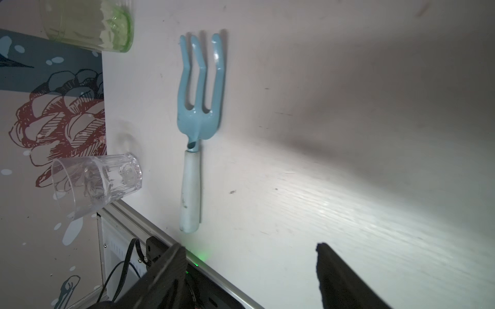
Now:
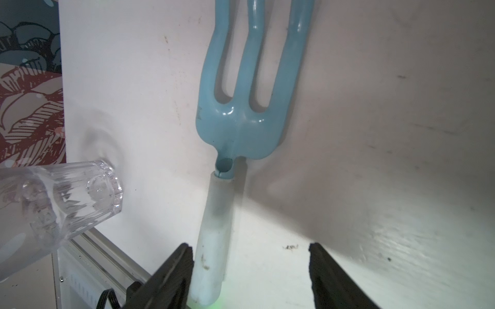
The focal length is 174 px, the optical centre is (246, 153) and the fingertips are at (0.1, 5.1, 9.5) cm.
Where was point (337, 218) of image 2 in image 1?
[251, 170]
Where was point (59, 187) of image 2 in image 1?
[105, 169]
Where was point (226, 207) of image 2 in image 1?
[194, 169]
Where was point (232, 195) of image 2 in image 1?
[196, 161]
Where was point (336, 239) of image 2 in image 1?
[252, 182]
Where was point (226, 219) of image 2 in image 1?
[195, 177]
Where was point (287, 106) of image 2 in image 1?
[218, 108]
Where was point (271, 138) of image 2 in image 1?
[213, 126]
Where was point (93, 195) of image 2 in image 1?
[124, 176]
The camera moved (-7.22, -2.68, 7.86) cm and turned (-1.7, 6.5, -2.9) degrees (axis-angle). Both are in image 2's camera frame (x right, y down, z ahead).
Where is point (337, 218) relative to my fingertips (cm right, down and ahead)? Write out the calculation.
Same point in image 1: (251, 170)
Lens distortion: small
Without the rotation = (251, 170) rotated by (1.7, -6.5, 2.9) degrees = (231, 165)
Shift in x = 231 - 337 = -106 px
Pixels from centre = 231 - 246 = -15 px
Depth = (focal length * move right - pixels from centre * move ahead) / shift = (174 * (-7.22) - (-15) * 7.86) / (-106) = (-1256.28 - (-117.9)) / (-106) = -1138.38 / (-106) = 10.7 cm
Right of the camera ~ 5.5 cm
Down from the camera ~ 3.8 cm
From the fingertips = (right, down, depth) - fingertips = (5.5, 3.8, 10.7) - (0.1, 5.1, 9.5) = (5.4, -1.3, 1.2) cm
Between the fingers? no
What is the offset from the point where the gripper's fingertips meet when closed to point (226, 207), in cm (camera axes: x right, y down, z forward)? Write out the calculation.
Same point in image 1: (194, 169)
Lens distortion: small
Without the rotation = (194, 169) rotated by (1.7, -6.5, 2.9) degrees = (171, 161)
Shift in x = 171 - 226 = -55 px
Pixels from centre = 171 - 246 = -75 px
Depth = (focal length * move right - pixels from centre * move ahead) / shift = (174 * (-7.22) - (-75) * 7.86) / (-55) = (-1256.28 - (-589.5)) / (-55) = -666.78 / (-55) = 12.1 cm
Right of the camera ~ -1.4 cm
Down from the camera ~ 3.6 cm
From the fingertips = (right, down, depth) - fingertips = (-1.4, 3.6, 12.1) - (0.1, 5.1, 9.5) = (-1.5, -1.5, 2.6) cm
Between the fingers? no
